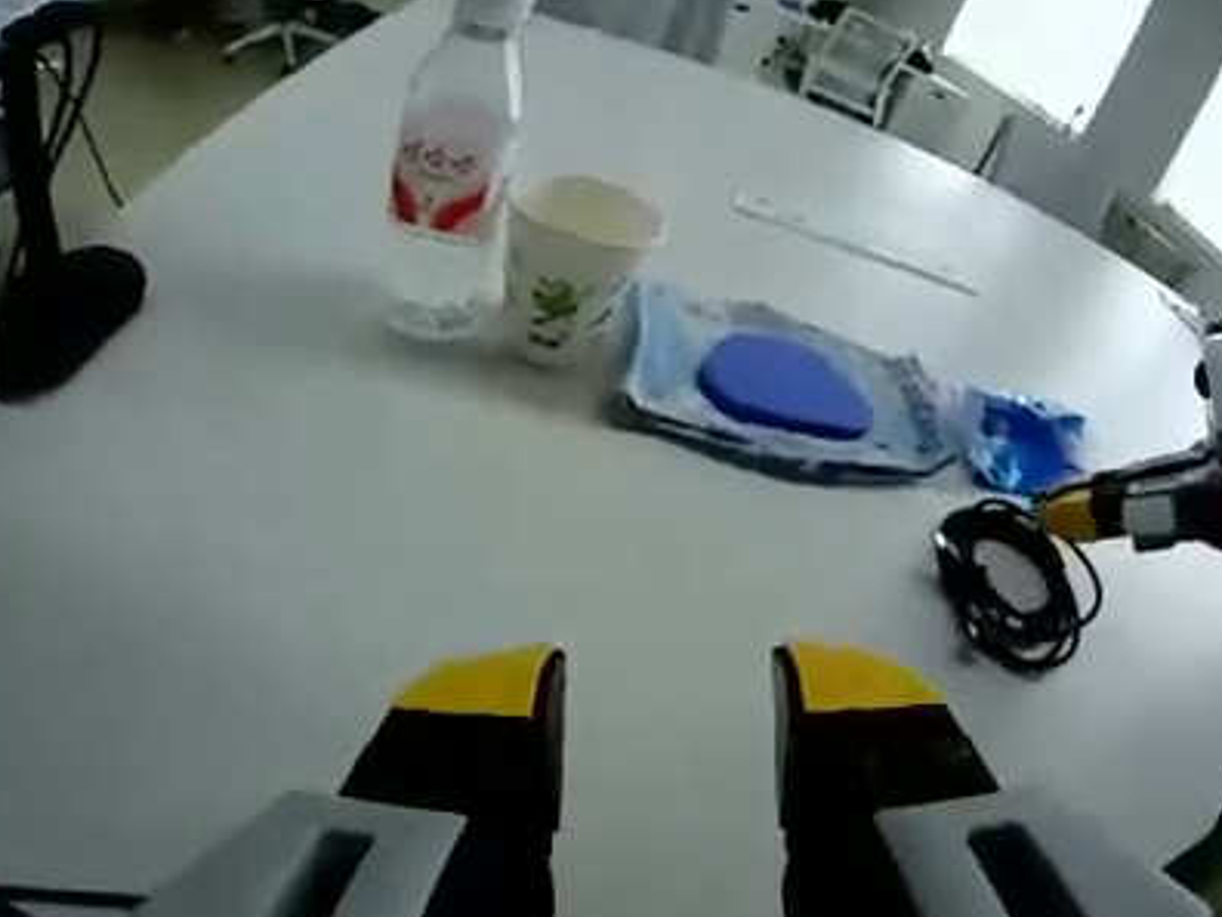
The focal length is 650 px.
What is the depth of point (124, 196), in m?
1.35
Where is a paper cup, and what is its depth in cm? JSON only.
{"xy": [578, 263], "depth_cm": 28.2}
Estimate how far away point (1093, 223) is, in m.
1.54
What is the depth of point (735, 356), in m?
0.37
